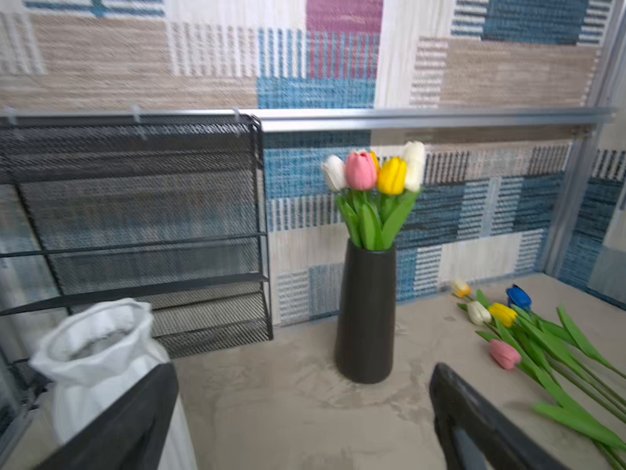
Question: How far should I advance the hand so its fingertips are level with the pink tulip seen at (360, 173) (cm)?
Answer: It's 24.9 centimeters.

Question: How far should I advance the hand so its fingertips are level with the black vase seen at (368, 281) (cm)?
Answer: It's 23.6 centimeters.

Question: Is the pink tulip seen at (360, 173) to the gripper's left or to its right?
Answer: The answer is right.

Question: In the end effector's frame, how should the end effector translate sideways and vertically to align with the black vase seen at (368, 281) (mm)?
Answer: You'd move 99 millimeters to the right and 142 millimeters down.

